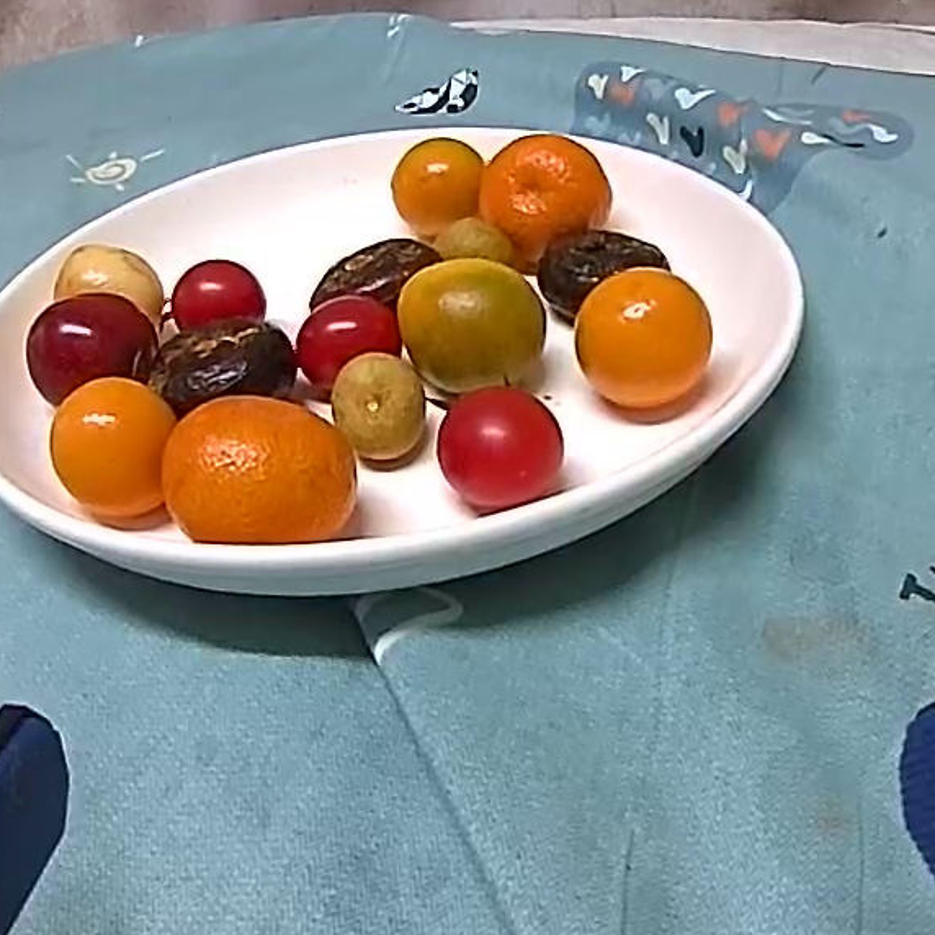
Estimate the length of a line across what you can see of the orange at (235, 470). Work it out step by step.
Physical size ≈ 4.4 cm
Opposite edges: (162, 470), (355, 470)
Size in the image = 355 − 162 = 193 px
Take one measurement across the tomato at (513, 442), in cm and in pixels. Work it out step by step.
Physical size ≈ 2.9 cm
Opposite edges: (442, 467), (558, 428)
Size in the image = √((558 − 442)² + (467 − 428)²) = 122 px
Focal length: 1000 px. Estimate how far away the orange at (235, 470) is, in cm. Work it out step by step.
Depth = focal length × physical size / size in the image = 1000 × 4.4 / 193 = 22.8 cm
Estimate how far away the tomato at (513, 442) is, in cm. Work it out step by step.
Depth = focal length × physical size / size in the image = 1000 × 2.9 / 122 = 23.8 cm
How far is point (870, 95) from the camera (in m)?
0.507
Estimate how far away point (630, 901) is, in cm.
15.9
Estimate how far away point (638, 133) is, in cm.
43.4
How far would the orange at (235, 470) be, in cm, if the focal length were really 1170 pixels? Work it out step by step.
Depth = focal length × physical size / size in the image = 1170 × 4.4 / 193 = 26.7 cm
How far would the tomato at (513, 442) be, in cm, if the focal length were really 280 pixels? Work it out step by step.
Depth = focal length × physical size / size in the image = 280 × 2.9 / 122 = 6.7 cm
